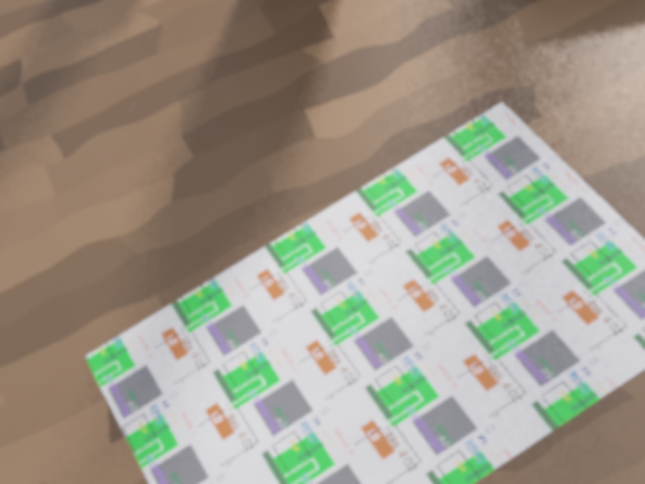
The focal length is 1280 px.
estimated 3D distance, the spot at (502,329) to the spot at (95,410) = 23.5 cm
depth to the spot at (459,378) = 67.6 cm
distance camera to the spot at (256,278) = 75.9 cm
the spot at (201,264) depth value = 77.8 cm
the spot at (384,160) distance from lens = 79.0 cm
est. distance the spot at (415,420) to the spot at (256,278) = 14.5 cm
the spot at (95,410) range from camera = 73.2 cm
